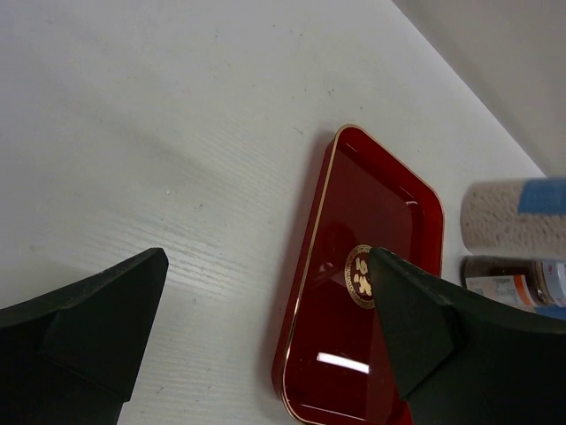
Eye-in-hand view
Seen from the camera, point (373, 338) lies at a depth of 29.5 cm.
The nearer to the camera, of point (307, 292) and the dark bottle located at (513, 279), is point (307, 292).
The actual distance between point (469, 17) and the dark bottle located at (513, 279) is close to 35.6 cm.
